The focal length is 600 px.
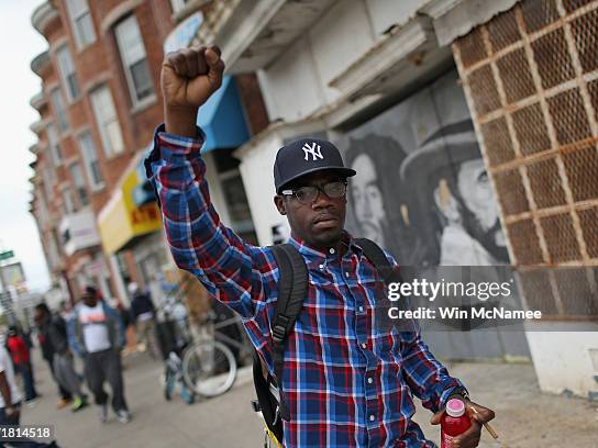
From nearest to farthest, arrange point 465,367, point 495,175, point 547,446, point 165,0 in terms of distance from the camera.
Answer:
point 547,446 < point 495,175 < point 465,367 < point 165,0

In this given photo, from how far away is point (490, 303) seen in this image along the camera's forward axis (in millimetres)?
3719

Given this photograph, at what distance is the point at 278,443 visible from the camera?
2104 mm

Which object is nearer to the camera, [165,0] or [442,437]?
[442,437]

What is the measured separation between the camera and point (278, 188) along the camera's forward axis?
6.54ft

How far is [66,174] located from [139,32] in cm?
1668

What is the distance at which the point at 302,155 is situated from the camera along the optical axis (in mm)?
1941

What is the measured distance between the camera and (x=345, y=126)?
7897mm

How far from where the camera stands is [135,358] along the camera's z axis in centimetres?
1667

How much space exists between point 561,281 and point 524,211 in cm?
58

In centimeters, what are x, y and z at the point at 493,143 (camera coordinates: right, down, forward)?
(150, -63, 464)

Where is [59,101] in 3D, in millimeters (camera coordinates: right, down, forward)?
(-10469, -5370, 26714)

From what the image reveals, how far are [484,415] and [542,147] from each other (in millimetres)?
2807

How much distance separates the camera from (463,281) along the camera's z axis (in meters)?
4.24

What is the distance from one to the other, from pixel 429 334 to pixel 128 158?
13.3 metres

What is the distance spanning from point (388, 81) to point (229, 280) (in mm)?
4619

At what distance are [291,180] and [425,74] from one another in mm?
4572

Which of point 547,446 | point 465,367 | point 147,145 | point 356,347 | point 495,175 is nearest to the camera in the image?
point 356,347

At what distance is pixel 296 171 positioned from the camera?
1.93m

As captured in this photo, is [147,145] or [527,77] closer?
[527,77]

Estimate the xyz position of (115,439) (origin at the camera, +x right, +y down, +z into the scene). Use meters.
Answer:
(-2.22, 2.62, 7.37)

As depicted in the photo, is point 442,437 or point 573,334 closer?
point 442,437

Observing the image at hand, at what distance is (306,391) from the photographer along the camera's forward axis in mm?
1866
